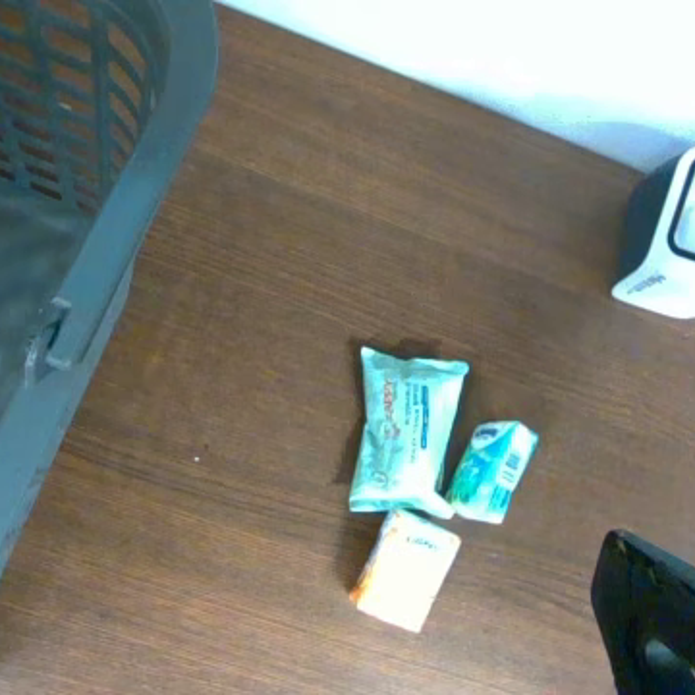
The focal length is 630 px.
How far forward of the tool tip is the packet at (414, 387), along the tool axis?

35.7 cm.

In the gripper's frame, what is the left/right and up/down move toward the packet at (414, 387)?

9.7 cm right / 17.0 cm down.

